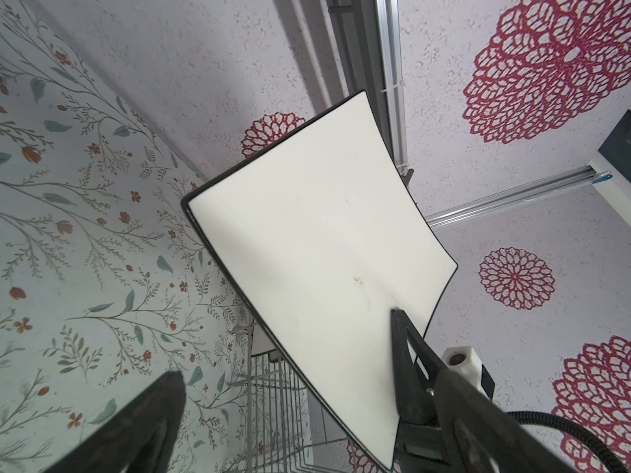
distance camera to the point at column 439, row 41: 453 mm
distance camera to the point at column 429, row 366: 238 mm
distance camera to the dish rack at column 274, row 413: 556 mm
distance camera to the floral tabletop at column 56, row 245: 265 mm
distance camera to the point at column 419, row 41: 449 mm
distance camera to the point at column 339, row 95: 510 mm
